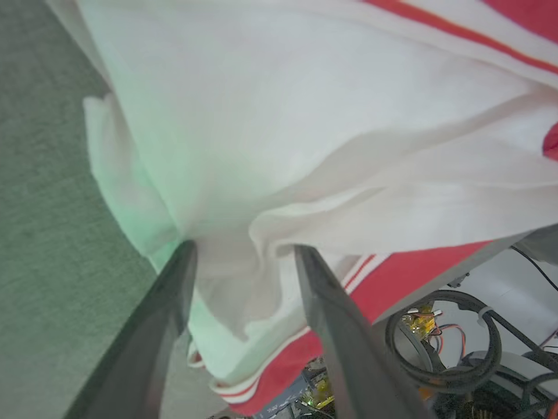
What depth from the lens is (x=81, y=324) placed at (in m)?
0.102

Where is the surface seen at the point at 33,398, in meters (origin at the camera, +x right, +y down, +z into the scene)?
(-0.104, 0.081, 0.110)

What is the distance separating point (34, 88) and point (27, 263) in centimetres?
5.4

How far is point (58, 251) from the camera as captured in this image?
85 millimetres

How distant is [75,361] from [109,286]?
1.67 inches

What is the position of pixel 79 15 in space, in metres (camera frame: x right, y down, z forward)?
(-0.047, -0.047, 0.061)

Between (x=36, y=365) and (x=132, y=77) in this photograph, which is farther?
(x=36, y=365)

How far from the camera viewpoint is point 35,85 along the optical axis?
64 mm

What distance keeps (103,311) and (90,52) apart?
0.090 meters

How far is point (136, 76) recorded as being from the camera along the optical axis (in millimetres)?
71

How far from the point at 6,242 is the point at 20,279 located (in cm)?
1.5

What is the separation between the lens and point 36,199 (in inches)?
2.97

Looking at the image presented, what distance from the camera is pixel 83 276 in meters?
0.093

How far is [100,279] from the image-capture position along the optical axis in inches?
3.80

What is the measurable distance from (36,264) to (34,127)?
45 millimetres

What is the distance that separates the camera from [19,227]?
7.7cm

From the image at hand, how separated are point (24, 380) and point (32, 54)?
4.82 inches

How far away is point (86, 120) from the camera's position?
0.239ft

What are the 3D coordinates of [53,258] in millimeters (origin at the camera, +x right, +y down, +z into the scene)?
(-73, 16, 86)

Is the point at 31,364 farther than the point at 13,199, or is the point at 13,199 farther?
the point at 31,364
